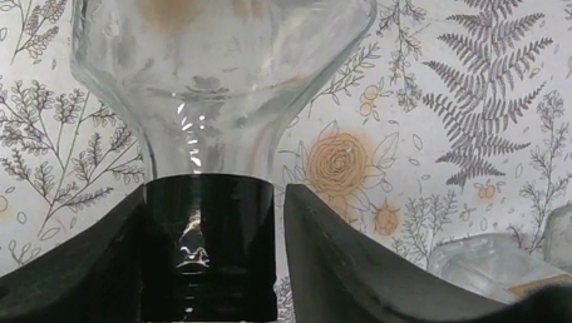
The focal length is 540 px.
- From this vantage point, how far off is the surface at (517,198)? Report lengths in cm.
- 40.9 centimeters
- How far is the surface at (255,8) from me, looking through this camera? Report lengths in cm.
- 12.2 centimeters
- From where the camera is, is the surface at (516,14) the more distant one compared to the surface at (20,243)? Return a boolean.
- true
